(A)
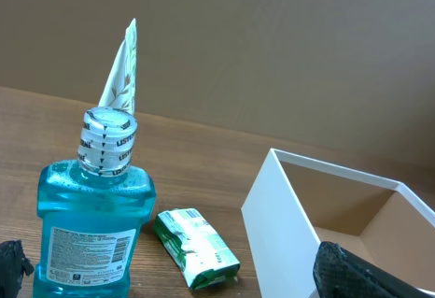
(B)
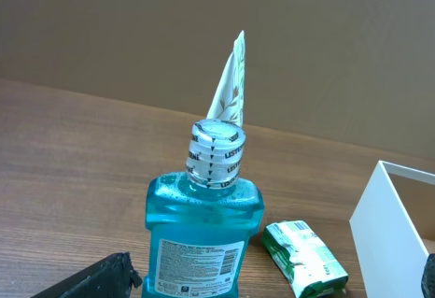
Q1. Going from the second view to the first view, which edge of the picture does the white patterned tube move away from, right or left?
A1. Right

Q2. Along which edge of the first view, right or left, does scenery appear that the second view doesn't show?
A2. Right

